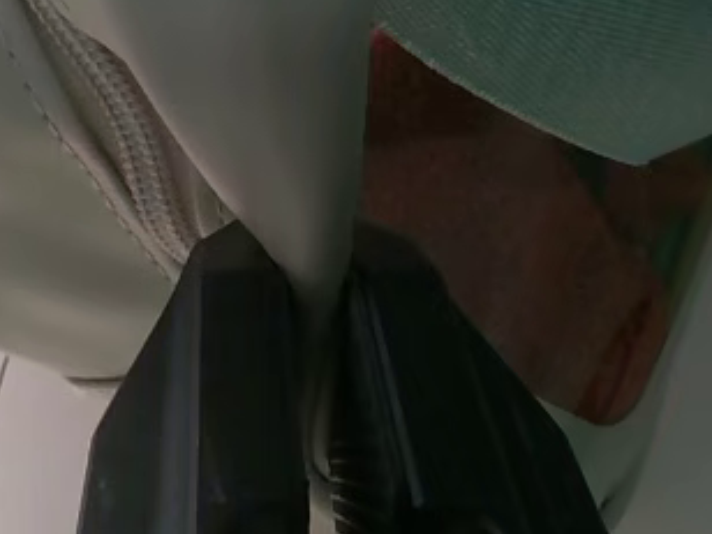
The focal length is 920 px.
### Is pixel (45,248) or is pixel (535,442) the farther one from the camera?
Pixel (45,248).

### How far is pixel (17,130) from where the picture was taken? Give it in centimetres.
Approx. 10.5 cm.

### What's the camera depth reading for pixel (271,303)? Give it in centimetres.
Approx. 7.2 cm.

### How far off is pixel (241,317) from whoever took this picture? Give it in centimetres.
Approx. 7.1 cm.

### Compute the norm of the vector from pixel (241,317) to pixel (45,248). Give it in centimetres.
Approx. 6.1 cm.

